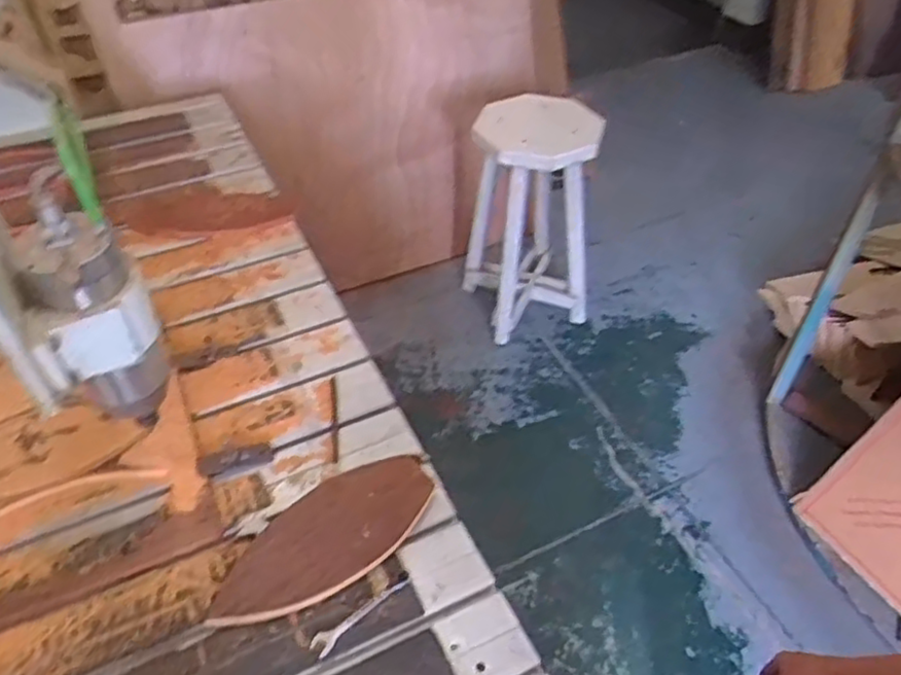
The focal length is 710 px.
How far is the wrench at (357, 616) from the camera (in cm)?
78.2
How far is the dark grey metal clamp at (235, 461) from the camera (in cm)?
92.0
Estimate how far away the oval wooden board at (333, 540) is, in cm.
82.7
